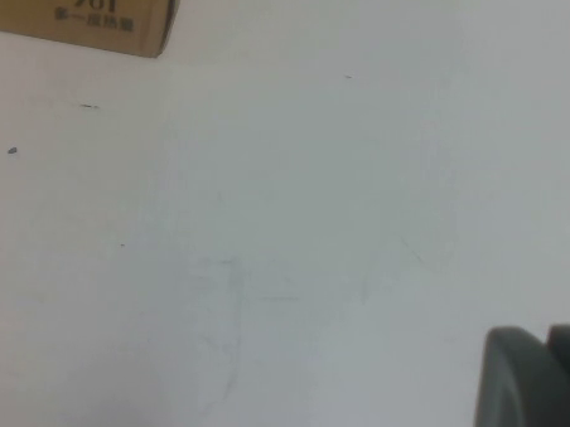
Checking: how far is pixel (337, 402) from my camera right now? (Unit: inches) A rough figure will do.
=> 11 inches
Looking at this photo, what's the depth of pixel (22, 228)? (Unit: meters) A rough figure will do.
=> 0.31 meters
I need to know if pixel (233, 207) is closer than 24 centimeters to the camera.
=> No
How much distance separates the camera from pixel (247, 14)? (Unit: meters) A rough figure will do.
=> 0.47 meters
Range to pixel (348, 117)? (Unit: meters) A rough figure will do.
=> 0.42 meters
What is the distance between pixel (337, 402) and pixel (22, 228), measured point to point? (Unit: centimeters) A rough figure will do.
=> 14 centimeters
